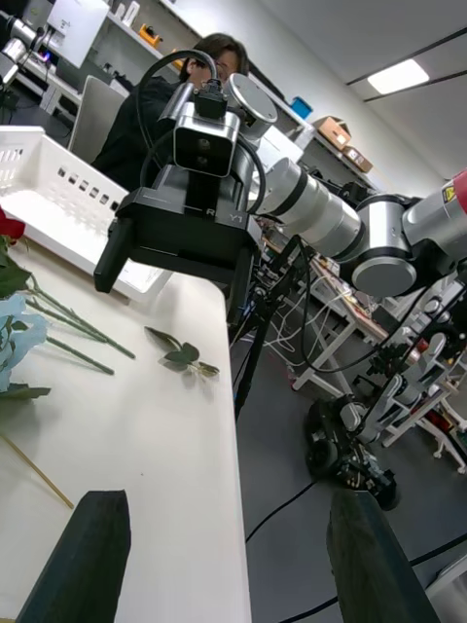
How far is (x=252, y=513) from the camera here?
1.60 meters

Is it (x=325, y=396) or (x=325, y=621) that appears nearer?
(x=325, y=621)

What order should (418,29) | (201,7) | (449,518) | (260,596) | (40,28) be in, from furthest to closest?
(201,7)
(418,29)
(449,518)
(40,28)
(260,596)

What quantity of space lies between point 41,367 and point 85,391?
5.7 centimetres

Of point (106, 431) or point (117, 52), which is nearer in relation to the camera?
point (106, 431)

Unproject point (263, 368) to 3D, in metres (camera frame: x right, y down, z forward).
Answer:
(0.236, 0.421, 2.841)

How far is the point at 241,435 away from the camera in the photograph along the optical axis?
6.553ft

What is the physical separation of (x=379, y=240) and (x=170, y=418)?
36.7cm

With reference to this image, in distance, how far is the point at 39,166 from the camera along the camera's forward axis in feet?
2.62

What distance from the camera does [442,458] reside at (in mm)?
3777

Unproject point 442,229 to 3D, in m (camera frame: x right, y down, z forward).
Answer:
(0.264, -0.103, 0.474)

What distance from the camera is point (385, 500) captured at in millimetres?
2211

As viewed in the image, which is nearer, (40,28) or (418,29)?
(40,28)

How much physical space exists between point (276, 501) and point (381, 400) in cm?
88.6

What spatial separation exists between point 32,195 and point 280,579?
1554 mm

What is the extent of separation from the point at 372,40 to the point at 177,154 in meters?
5.18

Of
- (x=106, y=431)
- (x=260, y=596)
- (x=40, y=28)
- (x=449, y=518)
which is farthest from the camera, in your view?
(x=449, y=518)

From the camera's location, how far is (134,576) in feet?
1.05

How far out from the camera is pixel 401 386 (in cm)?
219.8

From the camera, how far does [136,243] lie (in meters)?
0.32

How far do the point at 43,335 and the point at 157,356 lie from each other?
0.26 m

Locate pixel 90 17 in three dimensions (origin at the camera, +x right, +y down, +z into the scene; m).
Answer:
(-0.883, -1.857, 2.372)

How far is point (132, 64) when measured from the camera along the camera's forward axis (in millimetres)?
4944
